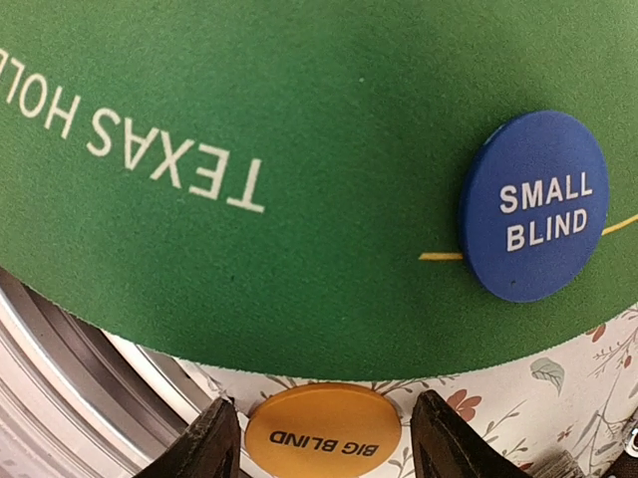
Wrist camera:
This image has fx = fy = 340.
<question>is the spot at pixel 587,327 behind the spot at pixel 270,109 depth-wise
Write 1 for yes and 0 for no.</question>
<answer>1</answer>
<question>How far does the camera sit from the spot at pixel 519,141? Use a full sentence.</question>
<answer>Looking through the camera, the spot at pixel 519,141 is about 6.3 centimeters away.</answer>
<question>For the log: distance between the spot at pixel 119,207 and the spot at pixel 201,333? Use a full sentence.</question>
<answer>The spot at pixel 119,207 and the spot at pixel 201,333 sit about 3.5 centimeters from each other.</answer>
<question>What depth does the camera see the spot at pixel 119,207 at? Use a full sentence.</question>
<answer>The distance between the camera and the spot at pixel 119,207 comes out to 6.5 centimeters.</answer>
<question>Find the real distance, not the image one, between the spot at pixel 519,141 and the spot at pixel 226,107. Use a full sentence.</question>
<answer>Between the spot at pixel 519,141 and the spot at pixel 226,107, the distance is 6.1 centimeters.</answer>
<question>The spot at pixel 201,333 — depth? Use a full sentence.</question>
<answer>Looking through the camera, the spot at pixel 201,333 is about 7.5 centimeters away.</answer>
